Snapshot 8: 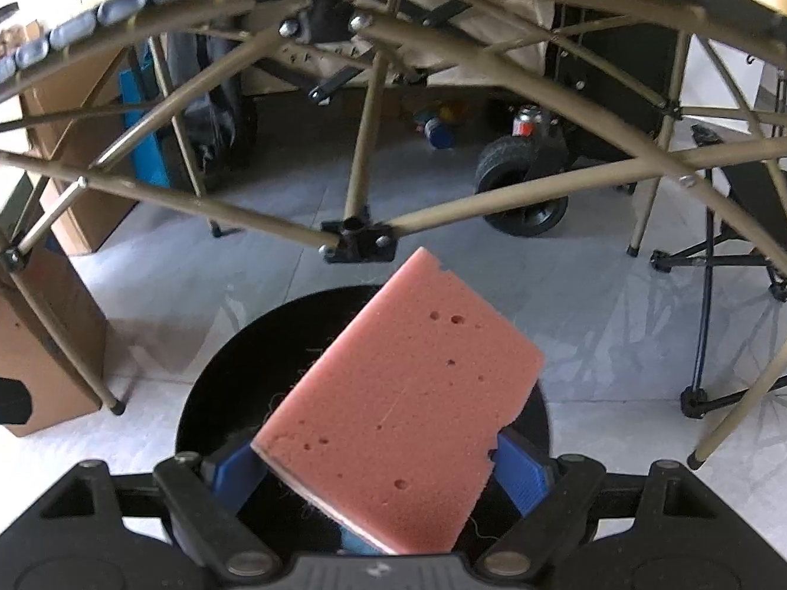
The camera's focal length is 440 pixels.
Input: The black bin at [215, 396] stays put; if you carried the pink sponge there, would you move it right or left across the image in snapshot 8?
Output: Left
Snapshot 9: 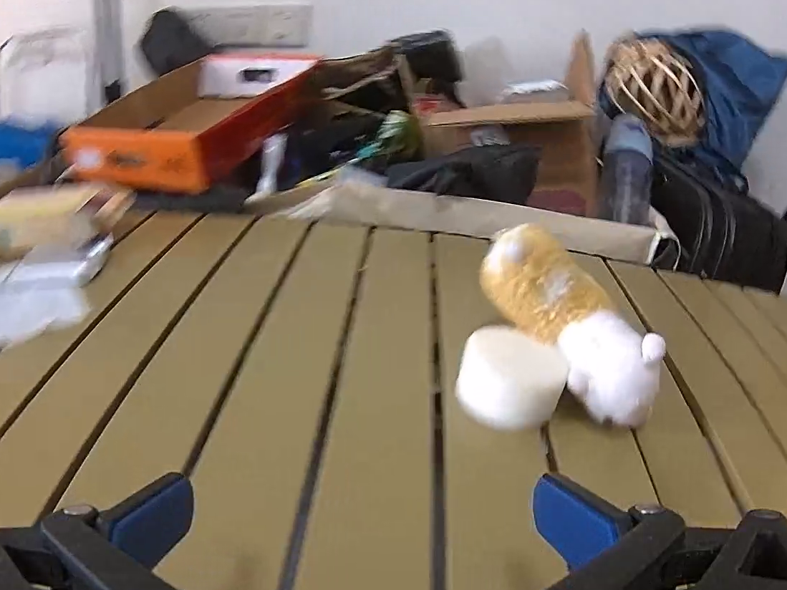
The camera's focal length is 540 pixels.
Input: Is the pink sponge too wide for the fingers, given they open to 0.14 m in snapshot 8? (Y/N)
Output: N
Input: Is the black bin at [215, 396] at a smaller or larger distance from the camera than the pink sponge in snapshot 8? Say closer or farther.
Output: Farther
